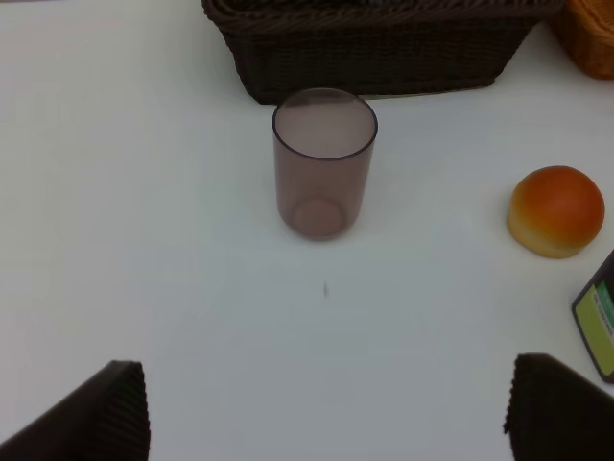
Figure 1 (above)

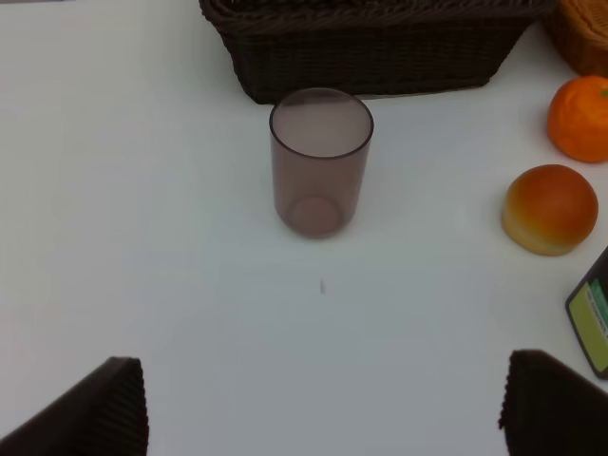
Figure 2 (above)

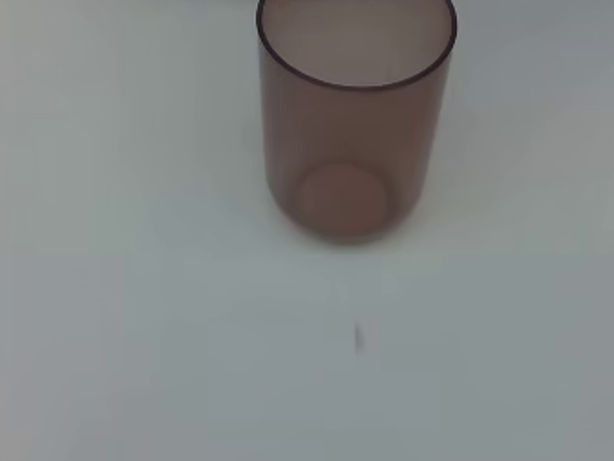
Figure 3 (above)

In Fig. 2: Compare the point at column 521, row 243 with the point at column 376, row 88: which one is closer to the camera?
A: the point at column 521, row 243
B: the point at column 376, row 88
A
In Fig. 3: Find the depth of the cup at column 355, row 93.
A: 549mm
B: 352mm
B
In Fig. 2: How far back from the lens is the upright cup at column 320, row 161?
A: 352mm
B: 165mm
A
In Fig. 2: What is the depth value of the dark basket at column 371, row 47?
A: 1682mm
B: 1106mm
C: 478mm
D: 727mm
C
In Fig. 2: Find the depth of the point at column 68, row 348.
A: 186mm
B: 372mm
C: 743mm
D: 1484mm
B
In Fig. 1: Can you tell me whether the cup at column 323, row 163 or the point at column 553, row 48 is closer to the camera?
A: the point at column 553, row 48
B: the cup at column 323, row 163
B
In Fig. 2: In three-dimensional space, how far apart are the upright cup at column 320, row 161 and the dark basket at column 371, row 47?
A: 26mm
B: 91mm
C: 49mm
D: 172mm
D
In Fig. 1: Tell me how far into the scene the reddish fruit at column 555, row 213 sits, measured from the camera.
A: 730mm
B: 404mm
B
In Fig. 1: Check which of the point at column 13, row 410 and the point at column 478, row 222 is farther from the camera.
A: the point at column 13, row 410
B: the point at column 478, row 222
B
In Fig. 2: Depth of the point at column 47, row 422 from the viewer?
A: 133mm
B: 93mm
B
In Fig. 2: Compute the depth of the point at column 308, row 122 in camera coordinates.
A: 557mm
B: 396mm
B
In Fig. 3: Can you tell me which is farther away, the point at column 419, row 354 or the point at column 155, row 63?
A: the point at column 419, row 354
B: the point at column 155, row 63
B
